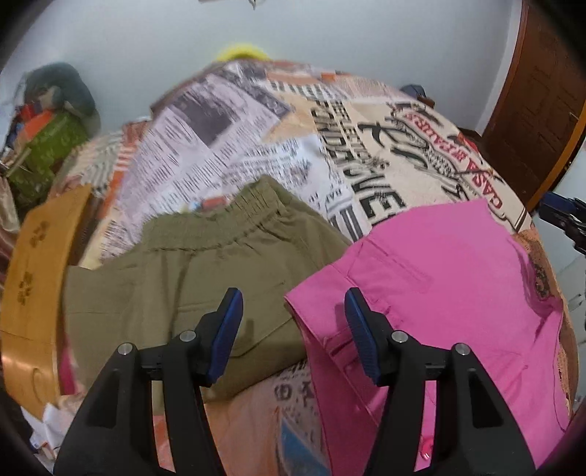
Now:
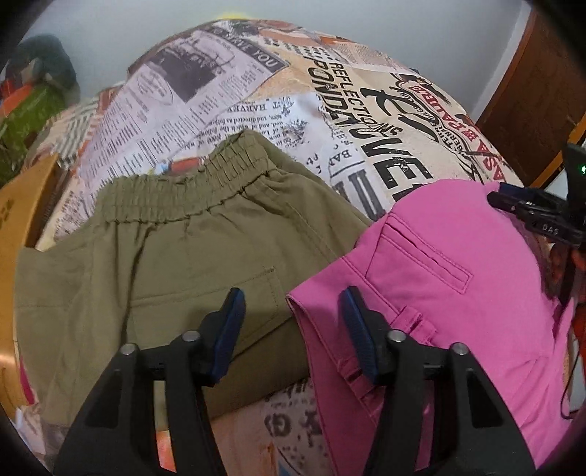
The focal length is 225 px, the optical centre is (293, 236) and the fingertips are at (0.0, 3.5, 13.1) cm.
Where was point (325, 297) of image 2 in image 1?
[316, 299]
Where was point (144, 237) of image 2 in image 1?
[187, 261]
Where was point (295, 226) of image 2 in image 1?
[299, 250]
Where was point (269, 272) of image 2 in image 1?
[280, 285]
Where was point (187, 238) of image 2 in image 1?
[220, 261]
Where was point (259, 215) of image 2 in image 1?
[273, 242]
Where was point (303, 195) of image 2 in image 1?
[305, 227]
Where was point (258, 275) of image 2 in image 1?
[272, 287]
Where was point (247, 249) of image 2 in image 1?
[264, 269]
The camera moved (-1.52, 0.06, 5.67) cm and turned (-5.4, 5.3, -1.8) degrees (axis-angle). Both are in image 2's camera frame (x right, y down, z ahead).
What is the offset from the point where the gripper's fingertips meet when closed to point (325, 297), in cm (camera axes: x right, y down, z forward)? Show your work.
In image 1: (316, 299)
Lens distortion: small
Without the rotation = (316, 299) rotated by (5.4, -5.3, 1.8) degrees = (293, 277)
Parallax in x = 293 - 325 = -32 px
Pixels from centre = 293 - 293 = 0 px
Depth = (focal length × move right - pixels from centre × move ahead) / parallax = (225 × (-1.52) - 0 × 5.67) / (-32) = (-342 - 0) / (-32) = -342 / (-32) = 10.7 cm
Right of the camera = (x - centre x) × depth / focal length = (325 - 293) × 10.7 / 225 = 1.5 cm
Down from the camera = (y - centre y) × depth / focal length = (297 - 236) × 10.7 / 225 = 2.9 cm
Offset = (right, down, depth) - fingertips = (1.5, 2.9, 10.7) - (0.0, 3.5, 13.1) = (1.5, -0.6, -2.4) cm
If I closed now, would that point be between the fingertips? maybe
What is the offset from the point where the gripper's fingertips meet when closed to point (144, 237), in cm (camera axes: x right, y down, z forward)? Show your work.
In image 1: (187, 261)
Lens distortion: too large to triangulate
Depth ≈ 14.4 cm
Right of the camera ≈ -11.3 cm
Down from the camera ≈ 0.1 cm
Offset = (right, down, depth) - fingertips = (-11.3, 0.1, 14.4) - (0.0, 3.5, 13.1) = (-11.3, -3.4, 1.3) cm
If I closed now, would that point be between the fingertips? no
